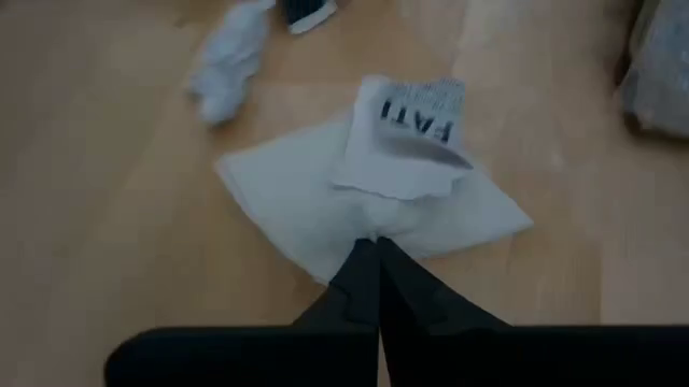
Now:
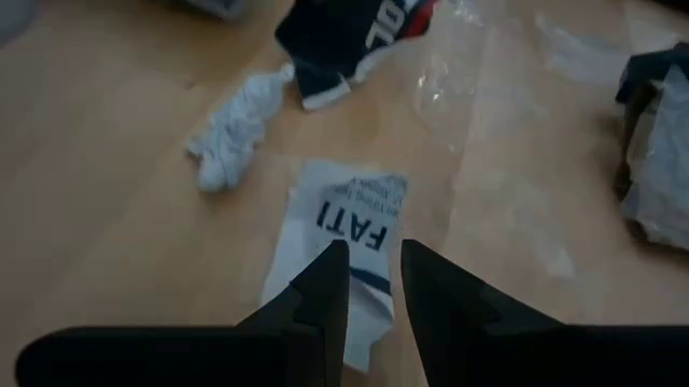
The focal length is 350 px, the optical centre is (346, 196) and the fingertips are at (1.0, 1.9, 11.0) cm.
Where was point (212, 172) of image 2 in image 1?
[212, 107]
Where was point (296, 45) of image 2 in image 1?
out of view
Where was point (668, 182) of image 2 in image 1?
[667, 67]
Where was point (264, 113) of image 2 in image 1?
[251, 44]
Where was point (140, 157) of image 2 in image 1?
[148, 101]
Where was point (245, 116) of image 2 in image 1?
[234, 50]
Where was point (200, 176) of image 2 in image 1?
[204, 112]
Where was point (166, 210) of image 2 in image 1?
[180, 145]
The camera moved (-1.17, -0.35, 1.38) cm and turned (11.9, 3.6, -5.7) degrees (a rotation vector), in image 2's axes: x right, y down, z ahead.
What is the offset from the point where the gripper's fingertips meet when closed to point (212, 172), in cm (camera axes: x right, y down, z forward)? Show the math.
Same point in image 1: (212, 107)
Lens distortion: small
Without the rotation = (212, 107) rotated by (-11.9, -3.6, 5.7) degrees = (197, 166)
Parallax in x = 197 − 212 = -15 px
Pixels from centre = 197 − 346 = -149 px
Depth = (focal length × move right − pixels from centre × move ahead) ÷ parallax = (350 × (-1.17) − (-149) × 1.38) ÷ (-15) = (-409.5 − (-205.62)) ÷ (-15) = -203.88 ÷ (-15) = 13.6 cm
Right of the camera = (x − centre x) × depth ÷ focal length = (212 − 346) × 13.6 ÷ 350 = -5.2 cm
Down from the camera = (y − centre y) × depth ÷ focal length = (172 − 196) × 13.6 ÷ 350 = -0.9 cm
Offset = (right, down, depth) − fingertips = (-5.2, -0.9, 13.6) − (1.0, 1.9, 11.0) = (-6.2, -2.8, 2.6) cm
Would the fingertips close on that exact spot? no
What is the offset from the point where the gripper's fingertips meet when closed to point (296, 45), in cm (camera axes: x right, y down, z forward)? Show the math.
Same point in image 1: out of view, so can't triangulate
Estimated depth ≈ 17.9 cm
Right of the camera = (x − centre x) × depth ÷ focal length = (296 − 346) × 17.9 ÷ 350 = -2.6 cm
Down from the camera = (y − centre y) × depth ÷ focal length = (45 − 196) × 17.9 ÷ 350 = -7.7 cm
Offset = (right, down, depth) − fingertips = (-2.6, -7.7, 17.9) − (1.0, 1.9, 11.0) = (-3.6, -9.6, 6.9) cm
Would the fingertips close on that exact spot? no
